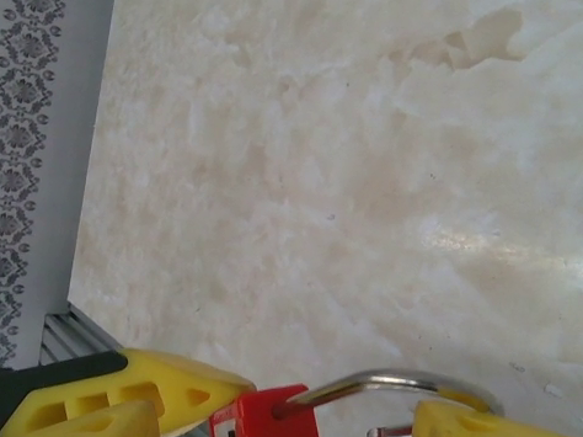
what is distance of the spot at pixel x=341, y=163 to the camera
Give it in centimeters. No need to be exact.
31 cm
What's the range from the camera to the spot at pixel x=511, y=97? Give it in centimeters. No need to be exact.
23 cm
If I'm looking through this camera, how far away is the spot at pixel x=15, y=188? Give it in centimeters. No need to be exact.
65 cm
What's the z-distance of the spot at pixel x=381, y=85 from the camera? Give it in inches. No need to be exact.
11 in
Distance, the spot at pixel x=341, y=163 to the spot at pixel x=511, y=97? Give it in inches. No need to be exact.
4 in
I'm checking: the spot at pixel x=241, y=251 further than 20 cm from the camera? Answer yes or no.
Yes
